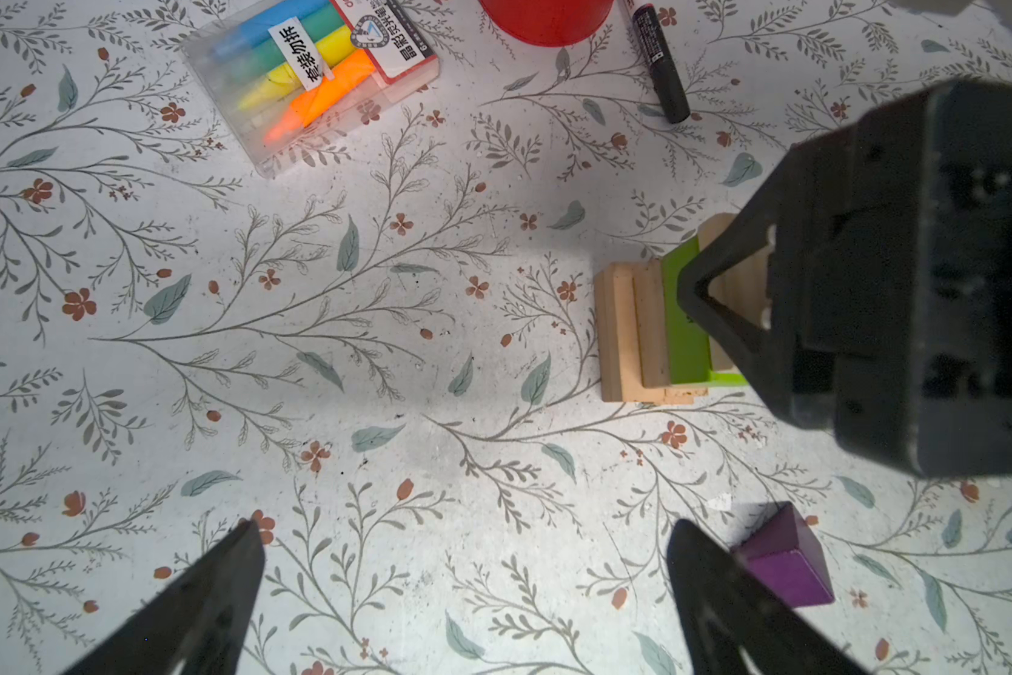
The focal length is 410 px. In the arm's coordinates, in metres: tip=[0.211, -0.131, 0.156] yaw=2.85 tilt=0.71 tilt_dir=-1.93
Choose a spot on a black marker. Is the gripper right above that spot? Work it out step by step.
Black marker: pixel (652, 42)
Spot straight below the gripper: (445, 470)
Gap right in the image ~ 0.145 m
Gap up in the image ~ 0.269 m
Image right, in the arm's axes = (cos(yaw), sin(yaw)) = (cos(2.85), sin(2.85)) = (-0.958, 0.287)
Image up, in the arm's axes = (-sin(yaw), cos(yaw)) = (-0.287, -0.958)
Move = gap right * image right + gap up * image up = 0.145 * (-0.958, 0.287) + 0.269 * (-0.287, -0.958) = (-0.216, -0.216) m
New position = tip + move = (0.211, -0.131) + (-0.216, -0.216) = (-0.005, -0.347) m
Length of the move = sqrt((-0.216)**2 + (-0.216)**2) = 0.305 m
Lined up (within 0.02 m)? 0.305 >= 0.02, so no
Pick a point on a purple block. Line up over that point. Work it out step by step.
Purple block: pixel (781, 555)
Spot straight below the gripper: (445, 470)
Gap right in the image ~ 0.178 m
Gap up in the image ~ -0.040 m
Image right, in the arm's axes = (cos(yaw), sin(yaw)) = (cos(2.85), sin(2.85)) = (-0.958, 0.287)
Image up, in the arm's axes = (-sin(yaw), cos(yaw)) = (-0.287, -0.958)
Move = gap right * image right + gap up * image up = 0.178 * (-0.958, 0.287) + (-0.040) * (-0.287, -0.958) = (-0.159, 0.089) m
New position = tip + move = (0.211, -0.131) + (-0.159, 0.089) = (0.052, -0.042) m
Length of the move = sqrt((-0.159)**2 + 0.089**2) = 0.182 m
Lined up to begin with (within 0.02 m)? 0.182 >= 0.02, so no
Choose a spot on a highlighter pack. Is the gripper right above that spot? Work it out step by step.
Highlighter pack: pixel (324, 54)
Spot straight below the gripper: (445, 470)
Gap right in the image ~ -0.081 m
Gap up in the image ~ 0.244 m
Image right, in the arm's axes = (cos(yaw), sin(yaw)) = (cos(2.85), sin(2.85)) = (-0.958, 0.287)
Image up, in the arm's axes = (-sin(yaw), cos(yaw)) = (-0.287, -0.958)
Move = gap right * image right + gap up * image up = -0.081 * (-0.958, 0.287) + 0.244 * (-0.287, -0.958) = (0.008, -0.257) m
New position = tip + move = (0.211, -0.131) + (0.008, -0.257) = (0.219, -0.388) m
Length of the move = sqrt(0.008**2 + (-0.257)**2) = 0.257 m
Lined up (within 0.02 m)? 0.257 >= 0.02, so no
